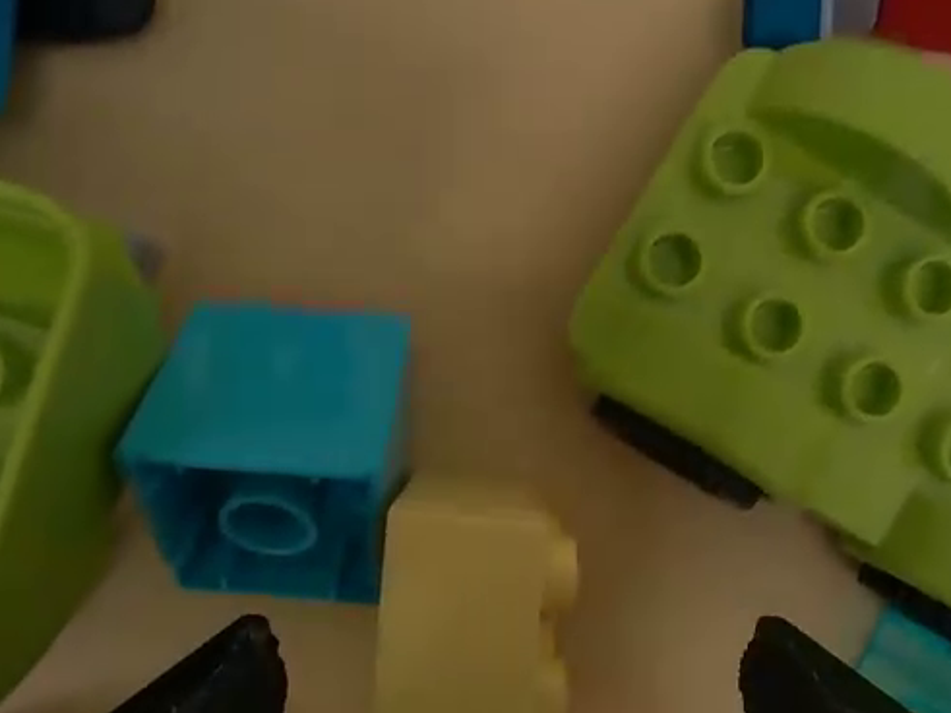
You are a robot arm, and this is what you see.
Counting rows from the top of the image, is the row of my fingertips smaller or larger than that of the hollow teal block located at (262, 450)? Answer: larger
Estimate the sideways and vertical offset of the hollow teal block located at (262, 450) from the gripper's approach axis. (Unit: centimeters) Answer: left 3.1 centimeters, up 2.4 centimeters
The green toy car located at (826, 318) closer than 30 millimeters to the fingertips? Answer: no
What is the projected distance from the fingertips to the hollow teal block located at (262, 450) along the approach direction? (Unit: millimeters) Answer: roughly 11 millimeters
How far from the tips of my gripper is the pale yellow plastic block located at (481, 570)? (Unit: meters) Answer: roughly 0.013 meters
